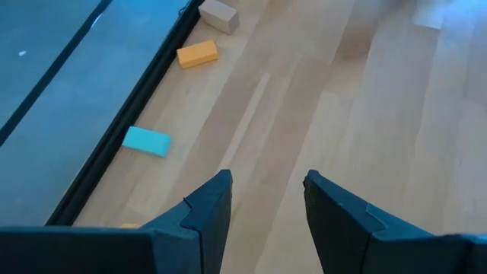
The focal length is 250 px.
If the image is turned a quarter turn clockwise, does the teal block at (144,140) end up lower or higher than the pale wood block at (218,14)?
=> Higher
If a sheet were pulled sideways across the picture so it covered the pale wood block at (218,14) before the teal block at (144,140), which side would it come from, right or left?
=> Right
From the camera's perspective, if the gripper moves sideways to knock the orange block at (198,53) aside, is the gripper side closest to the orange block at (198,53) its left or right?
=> Left
